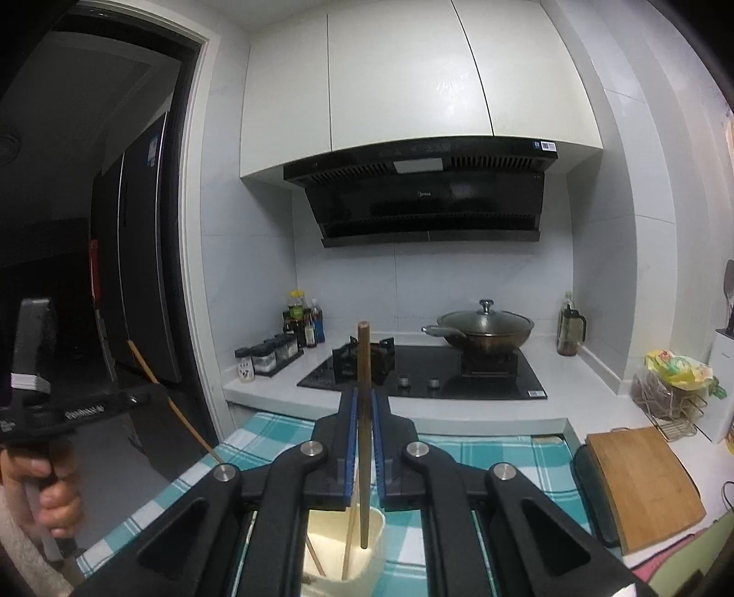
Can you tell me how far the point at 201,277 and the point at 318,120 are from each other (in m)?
0.633

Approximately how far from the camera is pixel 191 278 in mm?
725

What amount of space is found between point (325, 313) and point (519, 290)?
87.8 cm

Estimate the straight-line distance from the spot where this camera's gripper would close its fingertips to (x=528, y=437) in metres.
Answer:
0.644

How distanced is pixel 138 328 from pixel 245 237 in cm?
61.3

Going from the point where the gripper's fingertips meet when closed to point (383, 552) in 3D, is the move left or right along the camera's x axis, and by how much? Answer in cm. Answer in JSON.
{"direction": "right", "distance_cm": 2.8}

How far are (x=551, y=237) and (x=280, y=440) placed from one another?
1213 mm

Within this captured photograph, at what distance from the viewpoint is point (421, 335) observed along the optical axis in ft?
3.900

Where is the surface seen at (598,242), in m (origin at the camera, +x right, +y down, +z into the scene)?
(0.801, -0.254, 0.678)

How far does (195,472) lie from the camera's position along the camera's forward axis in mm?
507

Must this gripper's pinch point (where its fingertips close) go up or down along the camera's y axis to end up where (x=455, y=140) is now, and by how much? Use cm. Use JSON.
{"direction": "up", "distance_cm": 54.6}

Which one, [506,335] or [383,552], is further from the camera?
[506,335]

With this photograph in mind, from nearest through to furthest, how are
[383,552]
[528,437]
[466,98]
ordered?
[383,552], [528,437], [466,98]

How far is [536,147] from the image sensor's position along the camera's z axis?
0.589 m

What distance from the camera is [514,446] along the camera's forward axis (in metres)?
0.542

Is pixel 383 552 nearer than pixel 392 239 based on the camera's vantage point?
Yes

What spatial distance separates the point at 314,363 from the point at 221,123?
0.975m

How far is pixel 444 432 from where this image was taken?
0.628 metres

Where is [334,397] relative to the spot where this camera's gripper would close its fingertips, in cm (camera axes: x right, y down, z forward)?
(-8.1, 19.1, 64.7)

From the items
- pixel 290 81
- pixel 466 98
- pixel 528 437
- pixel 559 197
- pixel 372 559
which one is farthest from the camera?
pixel 559 197

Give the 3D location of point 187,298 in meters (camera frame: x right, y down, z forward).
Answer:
(-0.526, -0.059, 0.732)

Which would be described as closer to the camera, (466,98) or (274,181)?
(466,98)

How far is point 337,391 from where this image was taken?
81.2 cm

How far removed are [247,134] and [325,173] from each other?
37.8 centimetres

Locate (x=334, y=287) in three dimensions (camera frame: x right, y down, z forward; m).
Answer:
(-0.129, -0.140, 1.287)

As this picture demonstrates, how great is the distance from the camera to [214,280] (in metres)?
0.826

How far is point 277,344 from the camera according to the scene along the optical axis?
1.007m
